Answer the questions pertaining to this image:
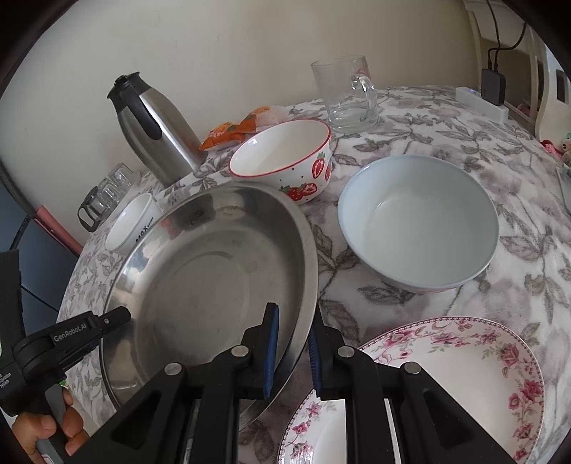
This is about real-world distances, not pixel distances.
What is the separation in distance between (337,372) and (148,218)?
0.307 m

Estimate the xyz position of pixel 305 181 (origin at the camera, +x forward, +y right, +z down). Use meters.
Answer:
(0.196, 0.015, -0.065)

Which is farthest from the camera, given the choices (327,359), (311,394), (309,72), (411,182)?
(309,72)

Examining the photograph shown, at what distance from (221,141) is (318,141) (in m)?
0.252

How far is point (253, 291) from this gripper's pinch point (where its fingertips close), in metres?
0.048

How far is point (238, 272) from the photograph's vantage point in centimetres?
18.2

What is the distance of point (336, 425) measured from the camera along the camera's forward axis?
4.14 inches

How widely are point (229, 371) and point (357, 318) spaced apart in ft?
0.352

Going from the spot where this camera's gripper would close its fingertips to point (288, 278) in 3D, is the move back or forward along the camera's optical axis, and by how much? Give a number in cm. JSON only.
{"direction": "forward", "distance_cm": 2.9}

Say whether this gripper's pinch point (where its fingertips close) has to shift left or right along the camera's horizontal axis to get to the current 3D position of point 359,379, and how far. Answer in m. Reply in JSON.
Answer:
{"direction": "right", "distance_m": 0.022}

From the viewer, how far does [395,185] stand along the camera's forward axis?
158 millimetres

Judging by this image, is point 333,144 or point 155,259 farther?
point 333,144

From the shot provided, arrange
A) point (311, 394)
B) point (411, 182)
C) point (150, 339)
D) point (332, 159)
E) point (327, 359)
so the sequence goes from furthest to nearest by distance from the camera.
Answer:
point (332, 159) > point (150, 339) > point (411, 182) > point (311, 394) > point (327, 359)

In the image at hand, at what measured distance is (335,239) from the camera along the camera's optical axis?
7.58 inches

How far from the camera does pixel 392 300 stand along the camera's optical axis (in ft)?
0.473

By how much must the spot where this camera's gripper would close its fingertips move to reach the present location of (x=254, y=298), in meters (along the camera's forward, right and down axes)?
(0.034, -0.028, -0.001)

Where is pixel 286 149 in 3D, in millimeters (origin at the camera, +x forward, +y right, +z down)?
(260, -4, -132)

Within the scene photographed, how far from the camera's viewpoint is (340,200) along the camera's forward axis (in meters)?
0.143

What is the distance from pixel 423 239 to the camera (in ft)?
0.473

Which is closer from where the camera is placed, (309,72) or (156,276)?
(156,276)

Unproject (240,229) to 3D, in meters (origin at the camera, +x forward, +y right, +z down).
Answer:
(0.202, -0.046, -0.021)

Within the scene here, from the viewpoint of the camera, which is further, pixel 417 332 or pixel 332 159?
pixel 332 159

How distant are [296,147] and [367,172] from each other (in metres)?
0.135

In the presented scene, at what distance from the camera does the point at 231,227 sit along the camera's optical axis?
20.6 cm

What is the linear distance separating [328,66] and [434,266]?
264 millimetres

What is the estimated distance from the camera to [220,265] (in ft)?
0.634
